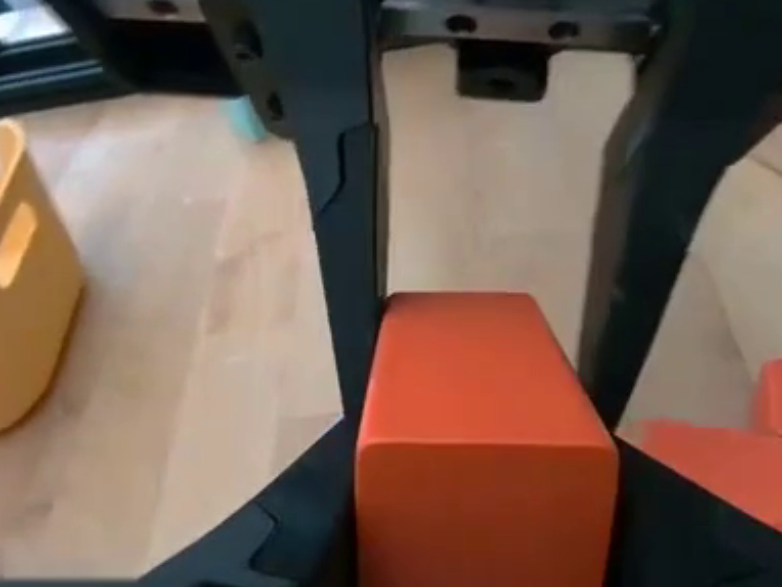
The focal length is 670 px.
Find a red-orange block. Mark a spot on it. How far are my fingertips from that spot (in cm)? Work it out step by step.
Where the fingertips would meet: pixel (464, 459), depth ≈ 11.0 cm
Red-orange block: pixel (486, 448), depth ≈ 7.5 cm
Ahead = object depth - fingertip depth = 7.5 - 11.0 = -3.5 cm
Right of the fingertips ≈ -0.1 cm
Down from the fingertips ≈ -0.7 cm
Straight-line distance = √(ahead² + right² + down²) = √((-3.5)² + (-0.1)² + (-0.7)²) = 3.6 cm
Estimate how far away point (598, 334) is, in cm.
11.8
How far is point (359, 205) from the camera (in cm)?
11.6
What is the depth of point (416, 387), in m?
0.089
